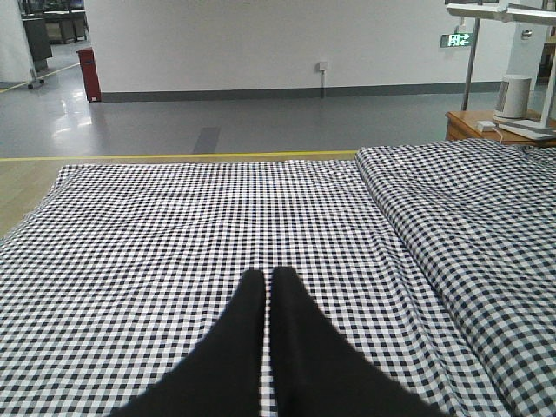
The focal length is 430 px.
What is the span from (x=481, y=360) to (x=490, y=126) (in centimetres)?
131.5

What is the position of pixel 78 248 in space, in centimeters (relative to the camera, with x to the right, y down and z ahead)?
(-43.6, 13.3, 100.8)

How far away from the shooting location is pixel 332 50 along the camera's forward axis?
4.246 metres

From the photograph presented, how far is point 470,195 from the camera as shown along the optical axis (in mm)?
1068

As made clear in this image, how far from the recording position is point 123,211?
1178 millimetres

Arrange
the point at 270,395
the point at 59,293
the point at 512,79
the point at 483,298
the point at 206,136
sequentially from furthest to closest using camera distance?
the point at 206,136 > the point at 512,79 > the point at 59,293 > the point at 483,298 > the point at 270,395

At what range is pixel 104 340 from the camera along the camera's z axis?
727mm

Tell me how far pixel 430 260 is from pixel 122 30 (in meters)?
4.087

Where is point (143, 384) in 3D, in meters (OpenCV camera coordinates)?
(-0.181, 0.287, 0.644)

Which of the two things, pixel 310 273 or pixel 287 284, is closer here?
pixel 287 284

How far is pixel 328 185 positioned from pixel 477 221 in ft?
1.532

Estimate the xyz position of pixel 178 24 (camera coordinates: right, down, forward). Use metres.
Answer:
(-0.838, -1.588, 4.138)

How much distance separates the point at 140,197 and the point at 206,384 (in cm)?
125.0

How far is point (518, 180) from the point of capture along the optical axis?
109.4 cm

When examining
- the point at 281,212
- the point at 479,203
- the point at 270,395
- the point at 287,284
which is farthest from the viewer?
the point at 281,212

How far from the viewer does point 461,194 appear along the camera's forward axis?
3.561ft

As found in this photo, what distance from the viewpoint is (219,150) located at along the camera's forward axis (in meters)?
3.105

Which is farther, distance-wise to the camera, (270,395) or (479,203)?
(479,203)

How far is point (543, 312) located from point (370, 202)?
57.1cm

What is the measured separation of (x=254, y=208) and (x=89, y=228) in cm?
42.3

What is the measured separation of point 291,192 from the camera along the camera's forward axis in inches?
49.95

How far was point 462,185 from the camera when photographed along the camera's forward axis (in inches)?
44.50

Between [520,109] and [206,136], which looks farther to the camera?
[206,136]
